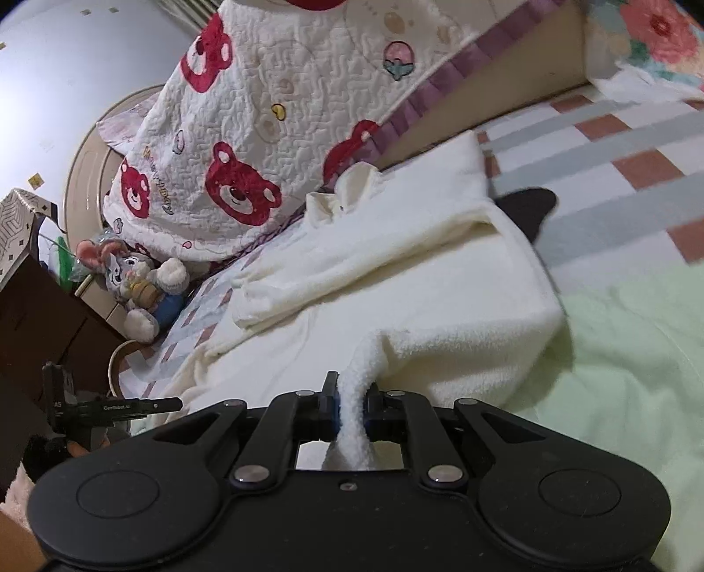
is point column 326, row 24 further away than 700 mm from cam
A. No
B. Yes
A.
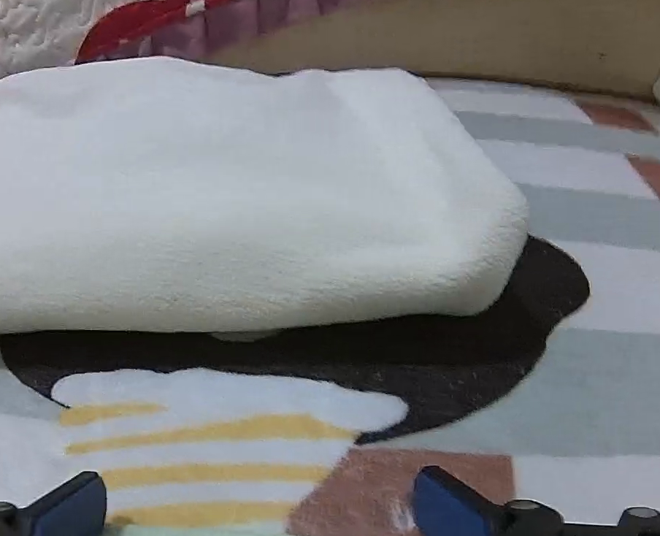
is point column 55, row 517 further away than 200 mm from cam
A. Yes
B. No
B.
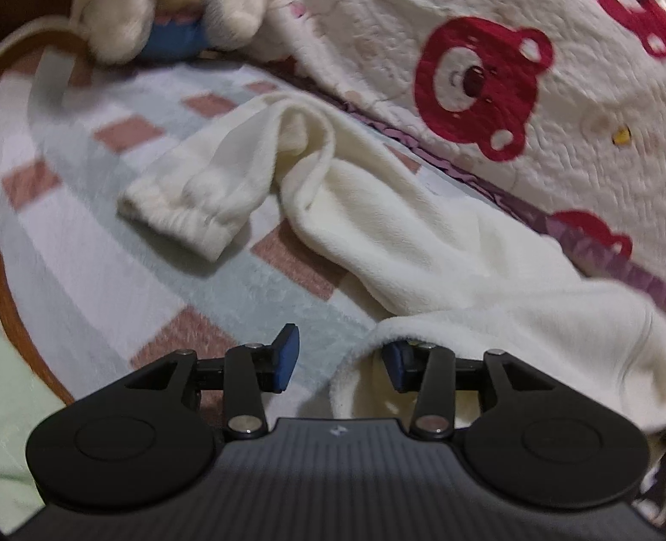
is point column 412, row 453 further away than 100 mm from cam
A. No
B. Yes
A.
